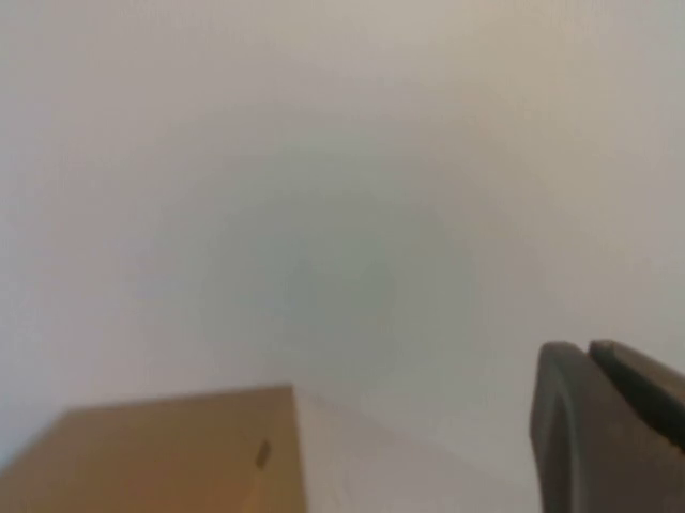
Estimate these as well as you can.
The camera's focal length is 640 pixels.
Calculate the distance from the surface at (585, 418) to the surface at (670, 406). [cm] Return JSON.
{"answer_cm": 1.4}
Checking: how far is the surface at (622, 461) from my camera right now in cm? Return JSON.
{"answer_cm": 7.5}
how about the surface at (588, 445), is it farther than 6 cm from the camera
Return JSON.
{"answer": true}
Which is the more faraway one, the surface at (585, 379) or the surface at (644, 468)? Return JSON.
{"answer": "surface at (585, 379)"}
Where along the depth axis is the surface at (670, 406), counting from the camera in cm? Return JSON.
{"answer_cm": 9.0}
what is distance of the surface at (585, 418) to the camera
[cm] Return JSON.
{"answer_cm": 8.6}
